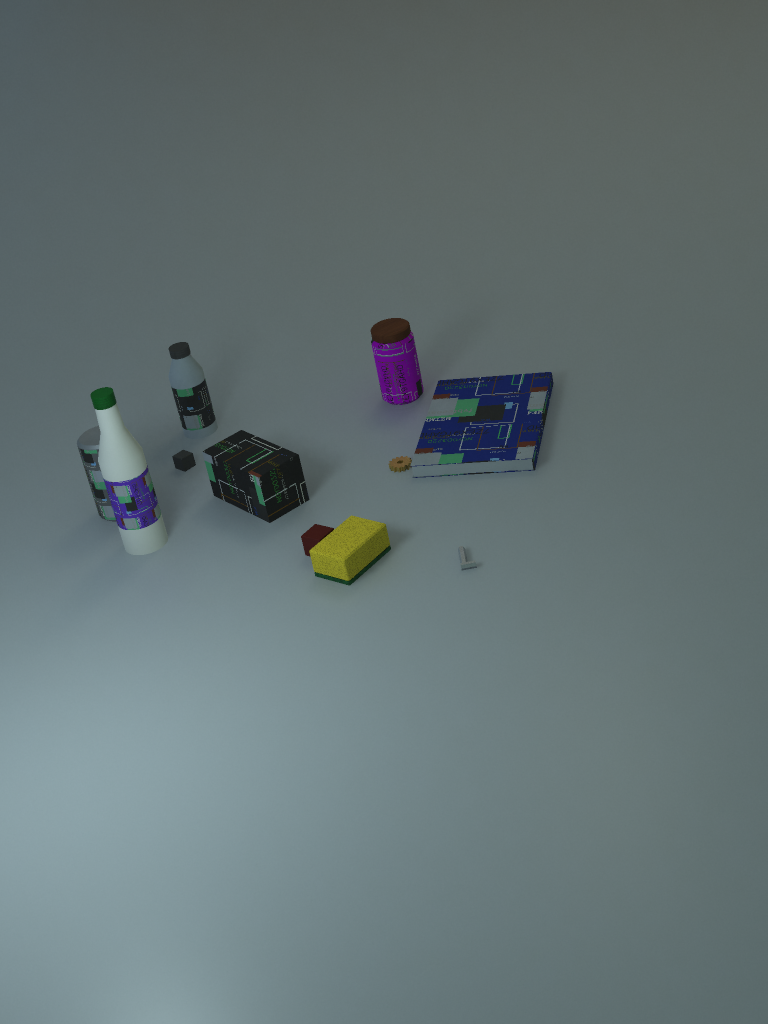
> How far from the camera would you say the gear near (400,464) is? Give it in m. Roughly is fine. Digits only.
2.3
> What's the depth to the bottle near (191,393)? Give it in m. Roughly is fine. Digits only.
2.5
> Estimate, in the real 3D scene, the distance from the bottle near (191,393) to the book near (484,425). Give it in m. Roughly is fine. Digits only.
0.4
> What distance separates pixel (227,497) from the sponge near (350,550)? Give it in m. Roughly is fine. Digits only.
0.3
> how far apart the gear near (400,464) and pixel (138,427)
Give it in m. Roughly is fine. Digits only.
0.5
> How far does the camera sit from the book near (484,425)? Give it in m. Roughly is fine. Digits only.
2.4
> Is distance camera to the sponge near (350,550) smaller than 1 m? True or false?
false
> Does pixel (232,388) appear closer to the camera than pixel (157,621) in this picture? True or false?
false
